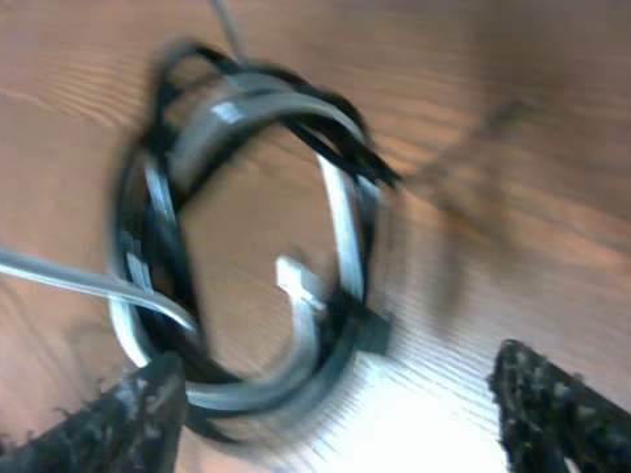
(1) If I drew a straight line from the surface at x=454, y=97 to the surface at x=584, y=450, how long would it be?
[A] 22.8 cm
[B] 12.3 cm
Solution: A
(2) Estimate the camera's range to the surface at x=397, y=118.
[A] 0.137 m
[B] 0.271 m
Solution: B
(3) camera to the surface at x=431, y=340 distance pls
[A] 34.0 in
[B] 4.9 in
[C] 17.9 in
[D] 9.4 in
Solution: D
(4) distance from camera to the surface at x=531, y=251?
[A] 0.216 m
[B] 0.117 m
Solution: A
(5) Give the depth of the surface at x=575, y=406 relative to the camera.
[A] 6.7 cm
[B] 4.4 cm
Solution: A
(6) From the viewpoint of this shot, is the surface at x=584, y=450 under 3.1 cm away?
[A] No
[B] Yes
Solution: A
